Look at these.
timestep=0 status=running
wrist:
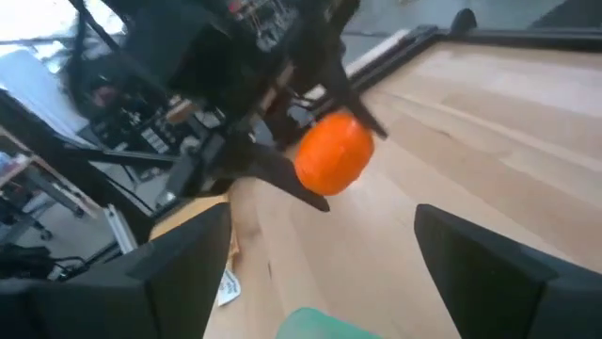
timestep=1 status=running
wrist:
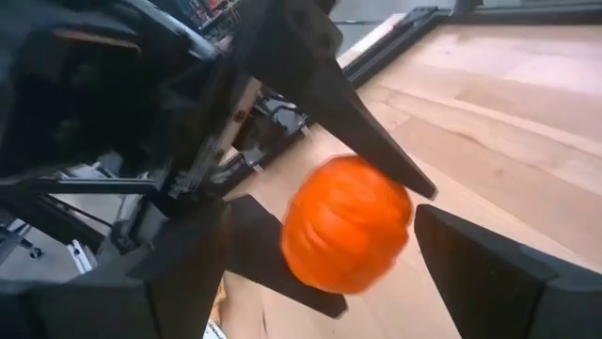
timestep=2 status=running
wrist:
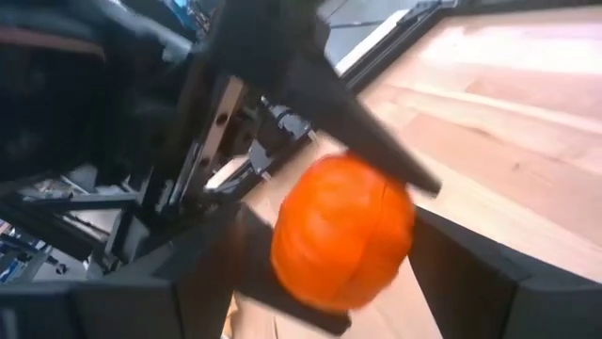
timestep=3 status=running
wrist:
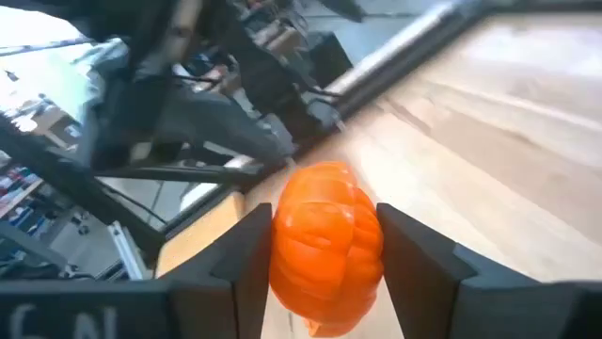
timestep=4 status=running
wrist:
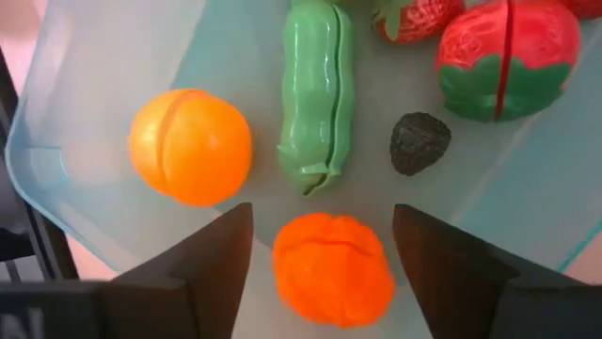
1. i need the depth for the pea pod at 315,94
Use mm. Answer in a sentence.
The pea pod at 315,94 has a depth from the camera of 128 mm.
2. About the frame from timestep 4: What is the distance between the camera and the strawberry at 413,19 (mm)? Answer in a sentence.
The photo places the strawberry at 413,19 at a depth of 118 mm.
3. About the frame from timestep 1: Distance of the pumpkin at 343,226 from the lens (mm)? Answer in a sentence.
The distance from the camera to the pumpkin at 343,226 is 104 mm.
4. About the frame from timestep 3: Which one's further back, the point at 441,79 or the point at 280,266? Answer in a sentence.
Between the point at 280,266 and the point at 441,79, the one that lies farther from the camera is the point at 441,79.
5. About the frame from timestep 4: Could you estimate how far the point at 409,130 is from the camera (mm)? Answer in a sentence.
The range from the camera to the point at 409,130 is 126 mm.
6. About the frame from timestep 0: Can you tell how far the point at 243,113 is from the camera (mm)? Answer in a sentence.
The point at 243,113 lies at roughly 213 mm from the camera.
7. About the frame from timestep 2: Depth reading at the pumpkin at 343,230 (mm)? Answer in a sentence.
The photo places the pumpkin at 343,230 at a depth of 93 mm.
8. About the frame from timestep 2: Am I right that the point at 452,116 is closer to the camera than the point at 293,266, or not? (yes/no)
no
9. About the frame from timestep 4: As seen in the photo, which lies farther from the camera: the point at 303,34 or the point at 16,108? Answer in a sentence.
Of the point at 303,34 and the point at 16,108, the one sitting further away is the point at 16,108.
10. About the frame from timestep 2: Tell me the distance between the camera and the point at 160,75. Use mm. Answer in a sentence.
The photo places the point at 160,75 at a depth of 115 mm.
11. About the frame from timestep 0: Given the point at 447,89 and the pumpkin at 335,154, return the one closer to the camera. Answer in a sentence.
Of the point at 447,89 and the pumpkin at 335,154, the camera is closer to the pumpkin at 335,154.
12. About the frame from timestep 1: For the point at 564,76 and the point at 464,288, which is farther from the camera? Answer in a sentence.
Of the point at 564,76 and the point at 464,288, the more distant from the viewpoint is the point at 564,76.
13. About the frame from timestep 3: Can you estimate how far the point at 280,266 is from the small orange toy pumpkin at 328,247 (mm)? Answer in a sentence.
The actual distance between the small orange toy pumpkin at 328,247 and the point at 280,266 is close to 16 mm.
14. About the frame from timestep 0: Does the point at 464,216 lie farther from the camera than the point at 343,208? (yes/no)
no
